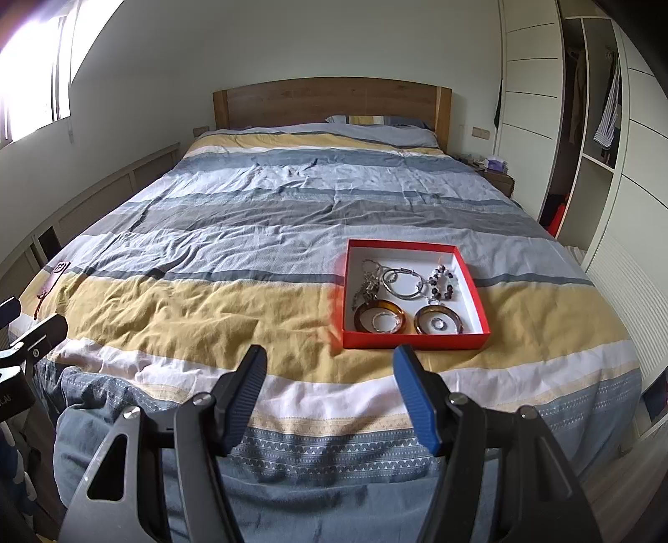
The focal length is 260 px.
From where the picture was taken, the surface at (449, 115) is about 1506 millimeters away.
Along the camera's viewing axis, the surface at (434, 381) is 89 millimeters out.
Of the surface at (294, 478) and the surface at (196, 314), nearest the camera position is the surface at (294, 478).
Of the pair the surface at (432, 286) and the surface at (327, 387), the one farther out is the surface at (432, 286).
The surface at (294, 478) lies at a distance from the surface at (432, 286) of about 352 millimeters.
The distance from the camera to the surface at (149, 115) comes out to 1323 millimeters.
